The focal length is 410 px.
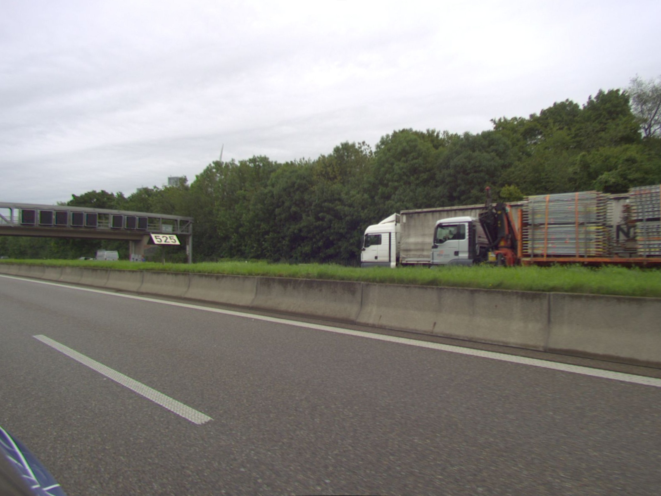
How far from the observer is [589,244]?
43.5 ft

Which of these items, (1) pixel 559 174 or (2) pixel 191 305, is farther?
(1) pixel 559 174

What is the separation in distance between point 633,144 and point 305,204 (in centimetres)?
3446

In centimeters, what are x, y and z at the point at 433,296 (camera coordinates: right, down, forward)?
(180, 82, 710)

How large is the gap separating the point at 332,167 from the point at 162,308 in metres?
43.4

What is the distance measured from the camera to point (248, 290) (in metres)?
10.8

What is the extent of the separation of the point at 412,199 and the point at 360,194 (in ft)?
25.7

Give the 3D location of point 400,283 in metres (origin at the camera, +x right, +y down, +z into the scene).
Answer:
(1.33, 0.66, 7.84)

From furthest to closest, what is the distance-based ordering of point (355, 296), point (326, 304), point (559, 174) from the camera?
point (559, 174) > point (326, 304) > point (355, 296)

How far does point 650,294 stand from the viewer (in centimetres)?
516

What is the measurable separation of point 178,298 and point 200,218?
60.8 metres

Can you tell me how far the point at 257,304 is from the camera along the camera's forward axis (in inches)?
408

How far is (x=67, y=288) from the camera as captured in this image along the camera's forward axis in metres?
19.4

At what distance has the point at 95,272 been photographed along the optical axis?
1899 cm

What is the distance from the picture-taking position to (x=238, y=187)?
6841cm

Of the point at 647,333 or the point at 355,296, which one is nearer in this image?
the point at 647,333

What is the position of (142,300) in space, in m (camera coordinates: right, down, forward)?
(-6.01, 1.64, 13.38)

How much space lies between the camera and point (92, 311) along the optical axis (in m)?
11.0

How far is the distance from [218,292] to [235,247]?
176 ft

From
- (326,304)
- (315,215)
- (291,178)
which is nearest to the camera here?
(326,304)

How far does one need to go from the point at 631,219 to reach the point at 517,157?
32155mm

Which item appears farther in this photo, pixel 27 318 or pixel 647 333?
pixel 27 318

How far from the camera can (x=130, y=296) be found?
592 inches
